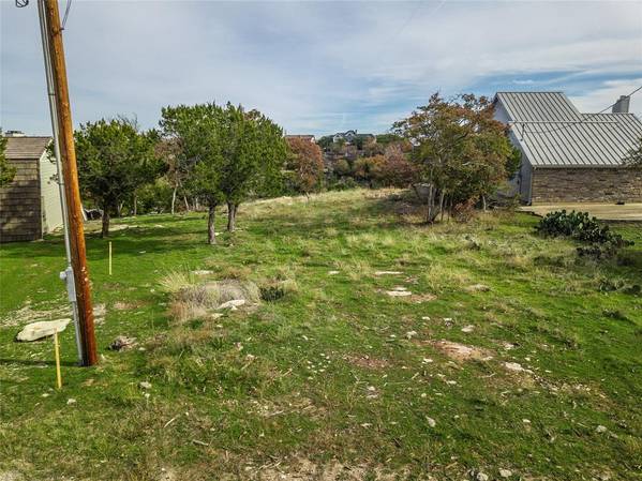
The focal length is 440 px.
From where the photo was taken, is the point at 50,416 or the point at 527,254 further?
the point at 527,254

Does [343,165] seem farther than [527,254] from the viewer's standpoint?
Yes

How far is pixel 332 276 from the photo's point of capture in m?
13.1

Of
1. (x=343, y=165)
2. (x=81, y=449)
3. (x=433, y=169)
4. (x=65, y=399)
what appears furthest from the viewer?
(x=343, y=165)

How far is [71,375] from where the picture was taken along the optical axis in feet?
22.9

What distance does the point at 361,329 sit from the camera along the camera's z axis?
8858 millimetres

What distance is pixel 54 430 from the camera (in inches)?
217

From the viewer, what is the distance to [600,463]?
4902mm

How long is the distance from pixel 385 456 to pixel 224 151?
581 inches

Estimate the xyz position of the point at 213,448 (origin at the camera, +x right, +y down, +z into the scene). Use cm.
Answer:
(-128, 247, 518)

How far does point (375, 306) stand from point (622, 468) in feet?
19.2

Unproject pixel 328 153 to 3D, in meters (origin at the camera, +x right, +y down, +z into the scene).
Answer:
(1.34, -15.46, 77.44)

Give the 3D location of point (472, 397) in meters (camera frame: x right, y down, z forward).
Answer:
(2.17, 2.26, 6.24)

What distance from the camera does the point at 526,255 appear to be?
49.4 feet

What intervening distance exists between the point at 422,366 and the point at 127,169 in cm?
1590

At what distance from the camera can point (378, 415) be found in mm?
5847

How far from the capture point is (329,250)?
17.1m

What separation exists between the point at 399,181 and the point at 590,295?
1900 cm

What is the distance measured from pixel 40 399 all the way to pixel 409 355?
580 centimetres

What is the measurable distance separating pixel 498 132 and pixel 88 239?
20707 millimetres

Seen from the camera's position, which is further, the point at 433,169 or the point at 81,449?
the point at 433,169

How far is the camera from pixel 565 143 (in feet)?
101

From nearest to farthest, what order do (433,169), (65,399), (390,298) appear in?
(65,399), (390,298), (433,169)
